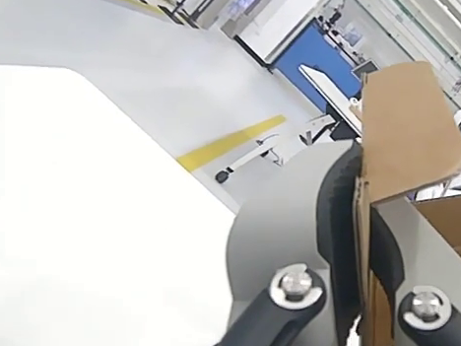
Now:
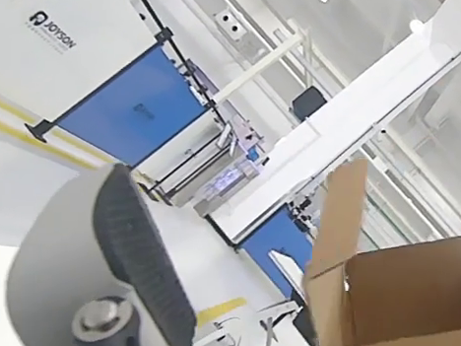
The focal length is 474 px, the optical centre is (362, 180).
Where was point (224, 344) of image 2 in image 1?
[268, 159]
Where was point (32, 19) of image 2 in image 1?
out of view
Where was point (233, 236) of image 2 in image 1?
[265, 56]
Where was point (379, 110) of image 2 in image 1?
out of view
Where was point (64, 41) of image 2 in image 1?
out of view
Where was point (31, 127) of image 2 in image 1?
out of view
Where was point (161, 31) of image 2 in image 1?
out of view
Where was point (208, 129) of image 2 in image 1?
out of view
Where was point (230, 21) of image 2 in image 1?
out of view
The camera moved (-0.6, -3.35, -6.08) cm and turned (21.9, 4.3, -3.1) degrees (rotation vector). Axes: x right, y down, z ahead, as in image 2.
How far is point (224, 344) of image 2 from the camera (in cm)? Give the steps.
Match in image 1: (268, 159)
Lens distortion: small
Corrected for the turn = (268, 159) rotated by (-21.9, -4.3, 3.1) degrees = (220, 341)
Parallax in x = 220 − 224 = -4 px, too small to triangulate
Estimated depth ≈ 301.8 cm
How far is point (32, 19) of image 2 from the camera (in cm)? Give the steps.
Match in image 1: out of view, so can't triangulate
Estimated depth ≈ 237.8 cm
